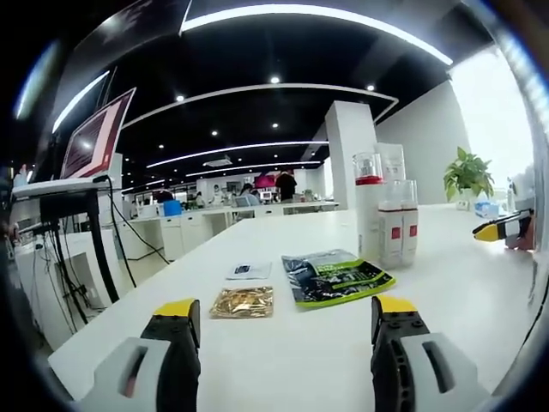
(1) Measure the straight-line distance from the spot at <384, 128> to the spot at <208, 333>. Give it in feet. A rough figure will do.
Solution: 14
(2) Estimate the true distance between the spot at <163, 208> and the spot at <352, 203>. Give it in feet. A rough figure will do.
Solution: 10
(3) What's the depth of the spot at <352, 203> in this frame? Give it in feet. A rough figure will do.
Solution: 8
